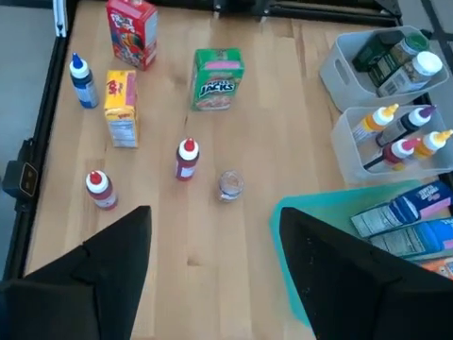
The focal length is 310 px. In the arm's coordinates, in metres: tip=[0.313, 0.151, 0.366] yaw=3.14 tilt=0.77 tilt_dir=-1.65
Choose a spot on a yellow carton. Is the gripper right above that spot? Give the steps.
Yellow carton: pixel (121, 86)
Spot straight below the gripper: (178, 281)
Gap right in the picture ~ -0.088 m
Gap up in the picture ~ 0.250 m
Picture right, in the arm's axes = (cos(yaw), sin(yaw)) = (cos(3.14), sin(3.14)) = (-1.000, 0.002)
Picture up, in the arm's axes = (-sin(yaw), cos(yaw)) = (-0.002, -1.000)
Move = gap right * picture right + gap up * picture up = -0.088 * (-1.000, 0.002) + 0.250 * (-0.002, -1.000) = (0.087, -0.250) m
Goal = tip + move = (0.313, 0.151) + (0.087, -0.250) = (0.400, -0.099) m
Distance to move = sqrt(0.087**2 + (-0.250)**2) = 0.265 m
Lined up (within 0.02 m)? 0.265 >= 0.02, so no
